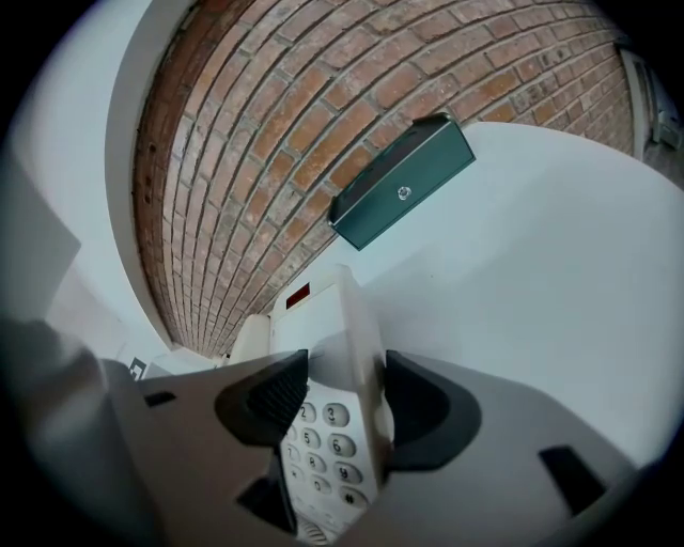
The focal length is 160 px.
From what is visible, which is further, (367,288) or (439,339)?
(367,288)

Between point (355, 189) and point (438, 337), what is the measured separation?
27.5 centimetres

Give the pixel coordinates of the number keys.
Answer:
(341,446)

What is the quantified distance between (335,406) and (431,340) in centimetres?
10.6

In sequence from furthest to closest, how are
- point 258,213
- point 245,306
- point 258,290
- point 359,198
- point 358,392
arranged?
1. point 245,306
2. point 258,290
3. point 258,213
4. point 359,198
5. point 358,392

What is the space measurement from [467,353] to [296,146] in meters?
0.434

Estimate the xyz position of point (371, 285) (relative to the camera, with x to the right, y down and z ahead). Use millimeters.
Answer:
(40, 17, 236)

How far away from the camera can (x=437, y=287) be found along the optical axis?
0.156 meters

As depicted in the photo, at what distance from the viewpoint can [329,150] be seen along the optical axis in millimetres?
292

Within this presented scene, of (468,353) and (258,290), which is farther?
(258,290)

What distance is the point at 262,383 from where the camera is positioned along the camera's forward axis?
54 mm

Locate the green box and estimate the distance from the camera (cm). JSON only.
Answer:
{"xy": [401, 181], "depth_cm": 20.5}

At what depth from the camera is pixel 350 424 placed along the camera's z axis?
68mm

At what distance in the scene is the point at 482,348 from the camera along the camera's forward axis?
9.9cm

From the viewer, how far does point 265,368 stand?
0.065 m

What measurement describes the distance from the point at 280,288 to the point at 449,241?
1.915 ft

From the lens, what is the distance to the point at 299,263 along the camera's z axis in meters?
0.511

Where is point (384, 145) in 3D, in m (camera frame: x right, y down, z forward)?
(0.083, -0.270, 0.282)

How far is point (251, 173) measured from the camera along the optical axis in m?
0.320
